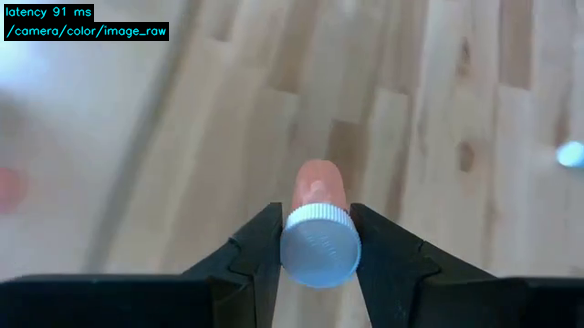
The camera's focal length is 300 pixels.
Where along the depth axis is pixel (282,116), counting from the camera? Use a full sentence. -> In this image, the depth of pixel (282,116) is roughly 32.2 centimeters.
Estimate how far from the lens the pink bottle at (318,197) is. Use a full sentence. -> The pink bottle at (318,197) has a depth from the camera of 10.1 centimeters.
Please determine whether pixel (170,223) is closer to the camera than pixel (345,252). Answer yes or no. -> no
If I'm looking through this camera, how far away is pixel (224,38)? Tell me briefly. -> In camera coordinates, pixel (224,38) has a depth of 33.9 centimeters.
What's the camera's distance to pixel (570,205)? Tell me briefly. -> The distance between the lens and pixel (570,205) is 31.6 centimeters.
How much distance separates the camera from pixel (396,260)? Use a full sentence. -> The distance from the camera to pixel (396,260) comes out to 6.8 centimeters.
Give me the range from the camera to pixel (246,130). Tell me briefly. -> The scene depth at pixel (246,130) is 31.6 centimeters.
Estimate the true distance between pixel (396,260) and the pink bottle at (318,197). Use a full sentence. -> The segment joining pixel (396,260) and the pink bottle at (318,197) has a length of 3.8 centimeters.
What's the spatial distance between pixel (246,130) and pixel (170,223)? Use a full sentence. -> Measured point to point, pixel (246,130) and pixel (170,223) are 12.2 centimeters apart.
